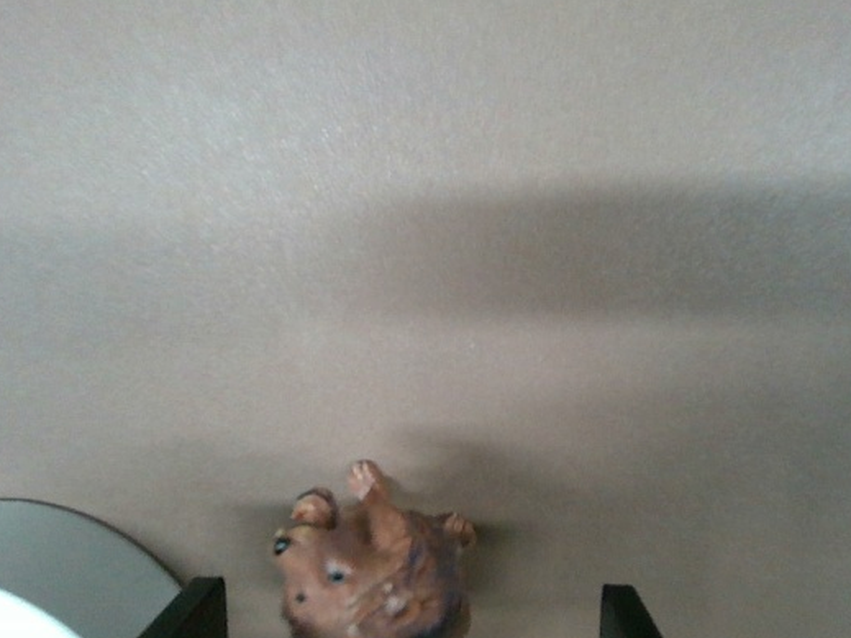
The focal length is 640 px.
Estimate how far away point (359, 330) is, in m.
0.167
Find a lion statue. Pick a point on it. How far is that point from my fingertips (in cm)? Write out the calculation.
Where the fingertips would meet: pixel (414, 621), depth ≈ 16.4 cm
Lion statue: pixel (374, 597), depth ≈ 10.9 cm
Ahead = object depth - fingertip depth = 10.9 - 16.4 = -5.5 cm
Right of the fingertips ≈ -0.3 cm
Down from the fingertips ≈ -2.5 cm
Total distance = √(ahead² + right² + down²) = √((-5.5)² + (-0.3)² + (-2.5)²) = 6.0 cm
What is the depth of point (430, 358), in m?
0.168
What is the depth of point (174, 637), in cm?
12.4
